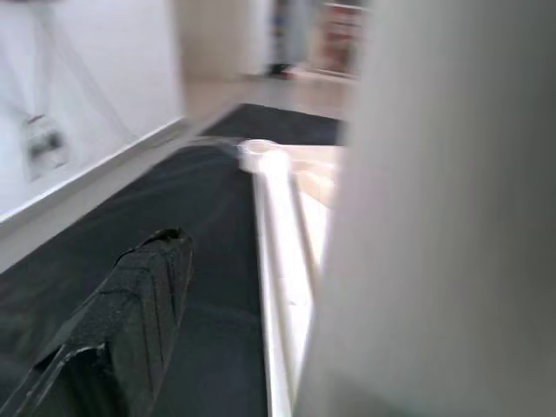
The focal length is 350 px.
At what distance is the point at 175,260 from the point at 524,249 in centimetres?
8.1

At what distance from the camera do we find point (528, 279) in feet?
0.258

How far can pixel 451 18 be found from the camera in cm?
9.7

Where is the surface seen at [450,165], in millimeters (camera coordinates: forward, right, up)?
(97, 47, 11)

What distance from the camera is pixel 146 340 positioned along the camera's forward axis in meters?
0.068

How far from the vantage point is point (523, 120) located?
0.080 meters

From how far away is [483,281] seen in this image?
0.090 meters

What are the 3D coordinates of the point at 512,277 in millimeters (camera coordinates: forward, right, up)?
(82, 54, -17)

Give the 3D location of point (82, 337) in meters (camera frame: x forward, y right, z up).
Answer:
(0.061, -0.034, -0.023)

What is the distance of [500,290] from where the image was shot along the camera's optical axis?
0.278 feet

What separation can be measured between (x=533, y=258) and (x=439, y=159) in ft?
0.115

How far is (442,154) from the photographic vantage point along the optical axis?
0.099 meters

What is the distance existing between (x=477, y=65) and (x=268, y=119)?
747 millimetres

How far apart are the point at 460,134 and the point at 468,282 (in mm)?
40

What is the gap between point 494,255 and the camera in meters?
0.087

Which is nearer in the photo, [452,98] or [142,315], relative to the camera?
[142,315]

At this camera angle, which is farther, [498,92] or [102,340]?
[498,92]

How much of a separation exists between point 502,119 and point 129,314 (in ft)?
0.307

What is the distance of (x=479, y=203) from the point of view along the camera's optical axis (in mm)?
90

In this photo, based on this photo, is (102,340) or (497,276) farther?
(497,276)
